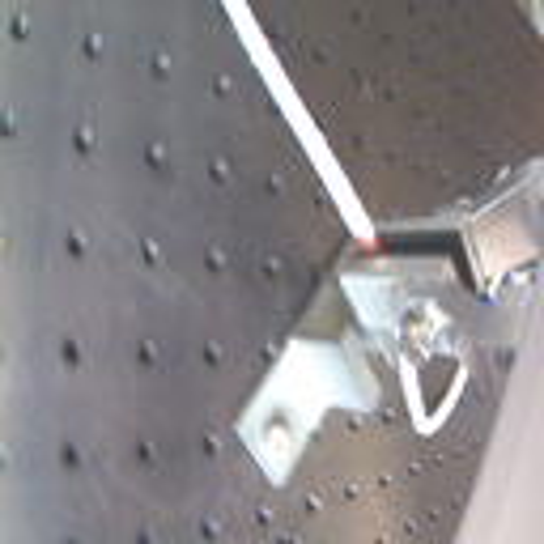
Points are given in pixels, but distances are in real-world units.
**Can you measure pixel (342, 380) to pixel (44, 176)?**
11.4 centimetres

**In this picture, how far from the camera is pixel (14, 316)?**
11.7 centimetres

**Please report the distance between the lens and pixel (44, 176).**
12.3 centimetres

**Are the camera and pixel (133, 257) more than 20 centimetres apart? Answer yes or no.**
no

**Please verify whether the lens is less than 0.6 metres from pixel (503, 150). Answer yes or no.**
yes

